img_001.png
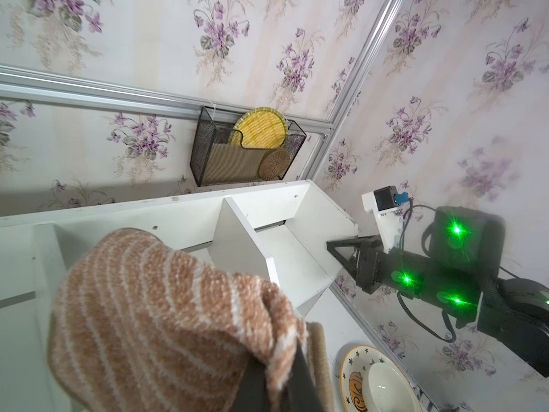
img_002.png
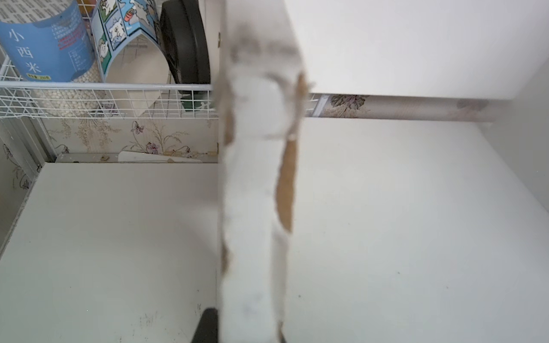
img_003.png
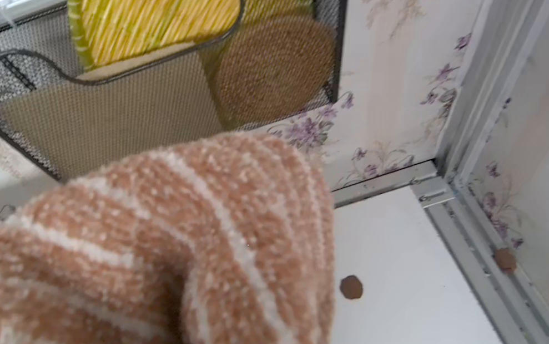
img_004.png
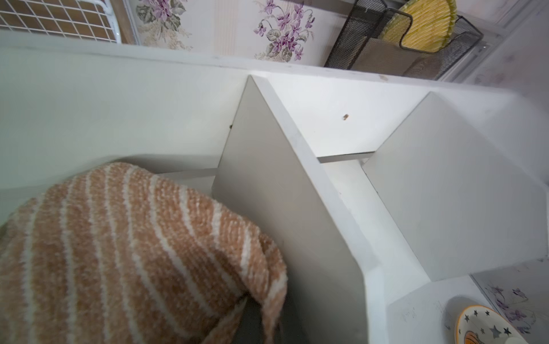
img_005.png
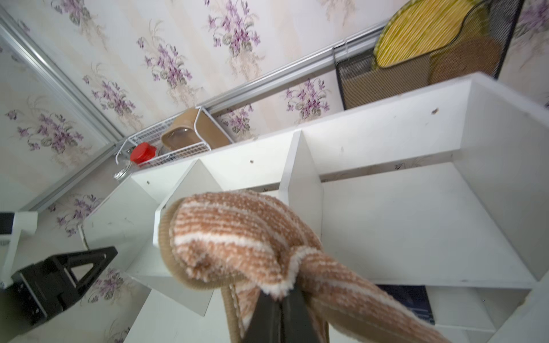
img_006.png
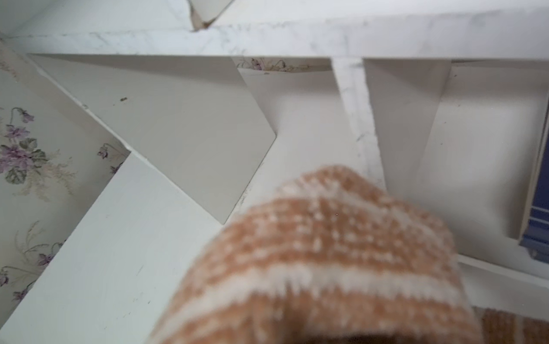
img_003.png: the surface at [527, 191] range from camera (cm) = 52
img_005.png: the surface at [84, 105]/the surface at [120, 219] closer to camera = surface at [120, 219]
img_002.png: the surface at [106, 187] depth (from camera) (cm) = 43
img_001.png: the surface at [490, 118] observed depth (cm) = 53
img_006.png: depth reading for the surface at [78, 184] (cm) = 58
